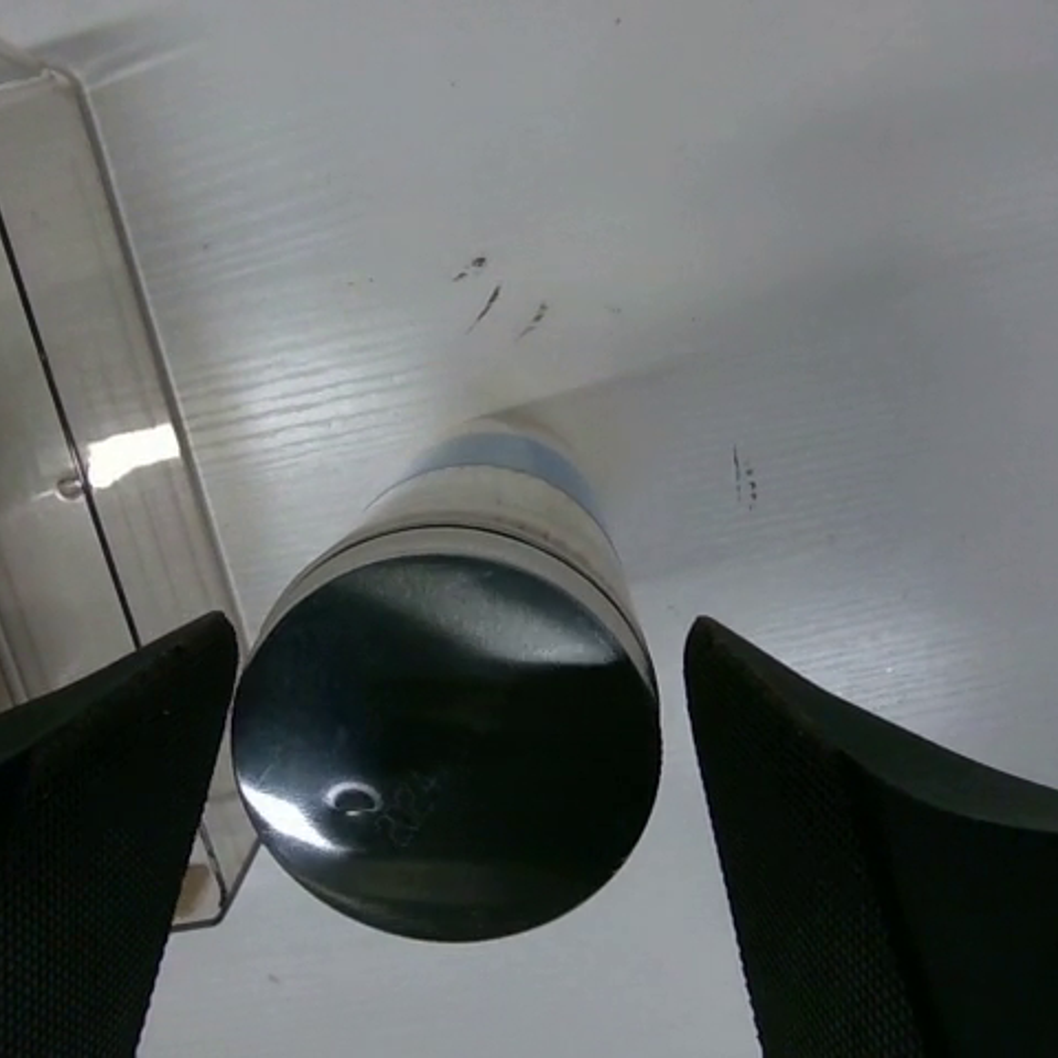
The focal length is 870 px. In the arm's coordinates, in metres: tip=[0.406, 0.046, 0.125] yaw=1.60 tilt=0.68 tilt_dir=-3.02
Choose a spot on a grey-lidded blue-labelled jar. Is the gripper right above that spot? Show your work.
Grey-lidded blue-labelled jar: at (450, 743)
Spot straight below the gripper: (457, 633)
Error right in the image ~ 0.004 m
Error up in the image ~ -0.001 m
Image right, in the arm's axes = (cos(yaw), sin(yaw)) = (cos(1.60), sin(1.60)) = (-0.029, 1.000)
Image up, in the arm's axes = (-sin(yaw), cos(yaw)) = (-1.000, -0.029)
Move = error right * image right + error up * image up = 0.004 * (-0.029, 1.000) + (-0.001) * (-1.000, -0.029) = (0.001, 0.004) m
New position = tip + move = (0.406, 0.046) + (0.001, 0.004) = (0.407, 0.050) m
Length of the move = sqrt(0.001**2 + 0.004**2) = 0.004 m
Lined up (within 0.02 m)? 0.004 < 0.02, so yes
